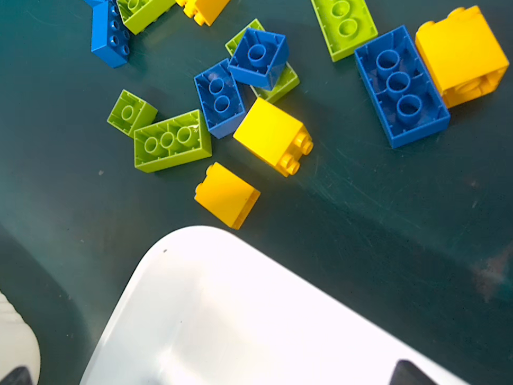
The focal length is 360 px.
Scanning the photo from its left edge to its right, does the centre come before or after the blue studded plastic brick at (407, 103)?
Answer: before
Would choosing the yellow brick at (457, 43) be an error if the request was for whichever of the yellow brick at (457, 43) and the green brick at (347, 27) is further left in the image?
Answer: yes
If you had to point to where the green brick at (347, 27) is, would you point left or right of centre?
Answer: right
